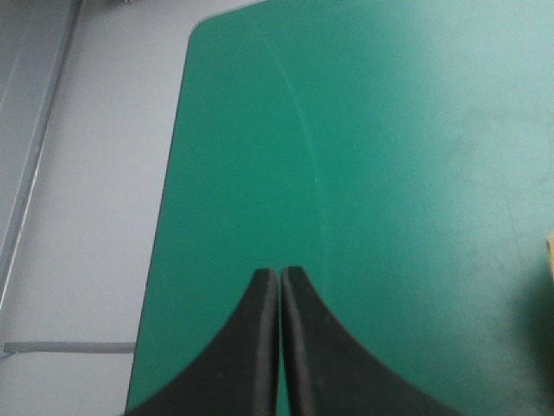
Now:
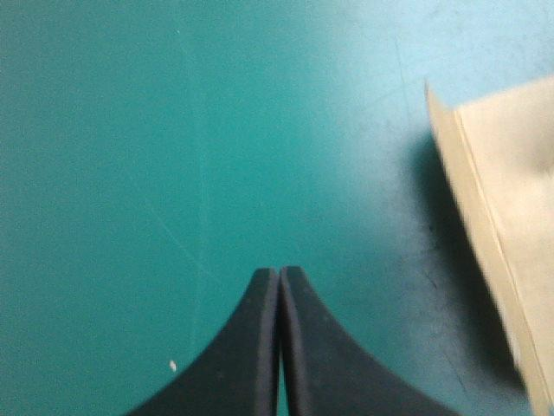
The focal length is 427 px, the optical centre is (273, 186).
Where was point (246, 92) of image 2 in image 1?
[371, 225]
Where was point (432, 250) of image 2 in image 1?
[543, 393]
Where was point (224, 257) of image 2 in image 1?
hidden
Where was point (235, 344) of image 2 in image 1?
on the gripper
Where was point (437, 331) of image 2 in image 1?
out of view
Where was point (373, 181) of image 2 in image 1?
[485, 318]
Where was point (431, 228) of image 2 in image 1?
[543, 371]
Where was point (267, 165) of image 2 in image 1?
[385, 289]
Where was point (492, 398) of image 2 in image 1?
out of view
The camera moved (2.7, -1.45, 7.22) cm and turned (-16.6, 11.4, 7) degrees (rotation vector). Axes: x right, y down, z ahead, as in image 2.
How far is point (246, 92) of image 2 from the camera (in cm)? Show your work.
Same point in image 1: (371, 225)
Lens distortion: small
With the camera's turn undone = (371, 225) rotated by (16.6, -11.4, -7) degrees = (281, 93)
Parallax in x = 281 - 246 = 35 px
Pixels from centre = 281 - 273 = 8 px
Depth = (focal length * move right - pixels from centre * move ahead) / parallax = (427 * 2.7 - 8 * 7.22) / 35 = (1152.9 - 57.76) / 35 = 1095.14 / 35 = 31.3 cm
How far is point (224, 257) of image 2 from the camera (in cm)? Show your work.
Same point in image 1: hidden, so can't triangulate
Depth by eye: about 31.1 cm
